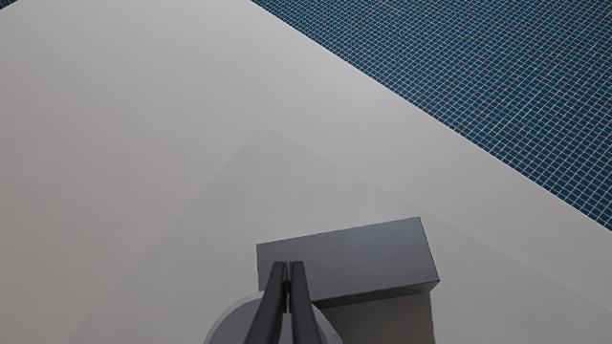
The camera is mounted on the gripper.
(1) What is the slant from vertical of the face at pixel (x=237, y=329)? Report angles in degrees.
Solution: 90 deg
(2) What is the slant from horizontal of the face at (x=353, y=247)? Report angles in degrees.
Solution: 0 deg
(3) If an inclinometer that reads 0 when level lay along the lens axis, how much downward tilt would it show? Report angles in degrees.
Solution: 59 deg
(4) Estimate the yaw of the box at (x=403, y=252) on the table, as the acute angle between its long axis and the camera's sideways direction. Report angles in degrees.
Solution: 7 deg
